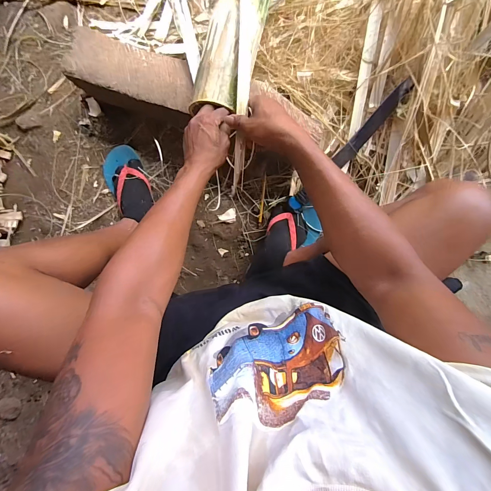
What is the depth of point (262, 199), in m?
0.711
